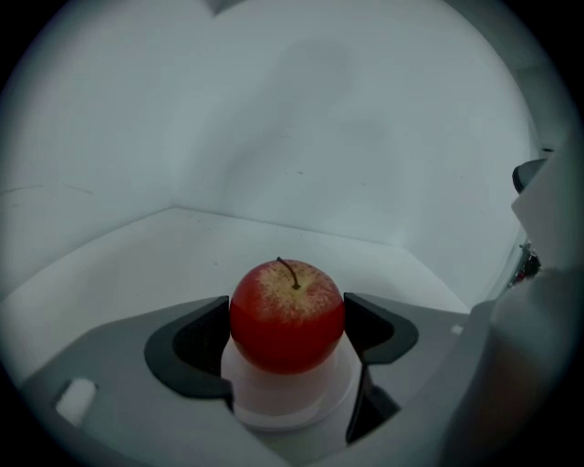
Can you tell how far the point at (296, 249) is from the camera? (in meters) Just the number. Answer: 0.296
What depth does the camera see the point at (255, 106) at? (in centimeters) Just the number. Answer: 28.2
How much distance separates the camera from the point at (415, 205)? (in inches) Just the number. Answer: 14.0
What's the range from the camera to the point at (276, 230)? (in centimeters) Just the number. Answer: 36.4
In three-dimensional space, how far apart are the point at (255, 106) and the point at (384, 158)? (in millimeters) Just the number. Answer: 380
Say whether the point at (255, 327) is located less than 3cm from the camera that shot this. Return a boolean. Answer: False
